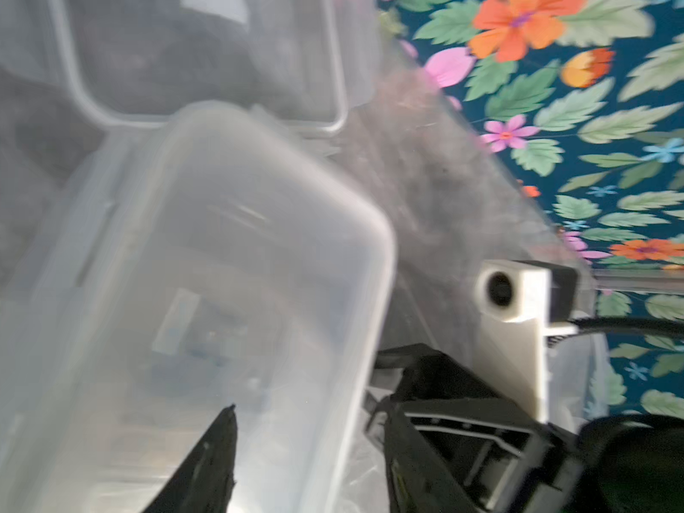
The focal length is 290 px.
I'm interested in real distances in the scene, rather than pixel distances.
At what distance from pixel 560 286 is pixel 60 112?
0.901ft

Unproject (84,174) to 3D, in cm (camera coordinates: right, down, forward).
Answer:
(-13.0, -3.9, 13.3)

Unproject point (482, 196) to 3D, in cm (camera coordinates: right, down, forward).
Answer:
(16.7, -6.7, 36.1)

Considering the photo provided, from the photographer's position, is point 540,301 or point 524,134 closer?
point 540,301

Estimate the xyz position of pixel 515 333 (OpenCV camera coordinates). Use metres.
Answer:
(0.098, 0.041, 0.173)

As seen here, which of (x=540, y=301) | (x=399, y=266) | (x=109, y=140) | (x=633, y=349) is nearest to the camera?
(x=109, y=140)

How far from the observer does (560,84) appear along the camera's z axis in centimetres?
30.8

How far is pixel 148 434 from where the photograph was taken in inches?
5.82

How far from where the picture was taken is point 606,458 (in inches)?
6.75

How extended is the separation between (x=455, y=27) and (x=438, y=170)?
4.69 inches

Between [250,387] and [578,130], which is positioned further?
[578,130]

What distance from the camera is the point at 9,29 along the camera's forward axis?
4.61 inches

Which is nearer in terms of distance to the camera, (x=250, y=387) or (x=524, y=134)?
(x=250, y=387)

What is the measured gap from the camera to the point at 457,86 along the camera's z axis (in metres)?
0.33

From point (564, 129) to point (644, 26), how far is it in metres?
0.11

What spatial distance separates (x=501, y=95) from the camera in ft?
1.08

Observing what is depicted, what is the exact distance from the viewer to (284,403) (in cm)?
19.8

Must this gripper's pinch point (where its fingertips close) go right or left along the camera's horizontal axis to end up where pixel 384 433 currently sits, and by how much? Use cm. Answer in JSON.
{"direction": "right", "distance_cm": 2.2}

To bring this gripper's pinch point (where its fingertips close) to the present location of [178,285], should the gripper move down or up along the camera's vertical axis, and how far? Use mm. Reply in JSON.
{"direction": "up", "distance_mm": 35}

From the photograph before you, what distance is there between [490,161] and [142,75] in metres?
0.37

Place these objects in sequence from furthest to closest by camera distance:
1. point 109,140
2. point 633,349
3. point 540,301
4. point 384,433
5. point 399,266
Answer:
1. point 633,349
2. point 399,266
3. point 540,301
4. point 109,140
5. point 384,433

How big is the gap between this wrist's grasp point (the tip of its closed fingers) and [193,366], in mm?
105

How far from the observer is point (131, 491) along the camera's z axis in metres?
0.14

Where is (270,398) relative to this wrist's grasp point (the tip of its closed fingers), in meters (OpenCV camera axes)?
(-0.041, 0.040, 0.097)

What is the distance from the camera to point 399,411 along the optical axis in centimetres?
8.9

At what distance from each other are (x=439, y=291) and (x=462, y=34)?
0.23 m

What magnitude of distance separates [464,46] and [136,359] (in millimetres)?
363
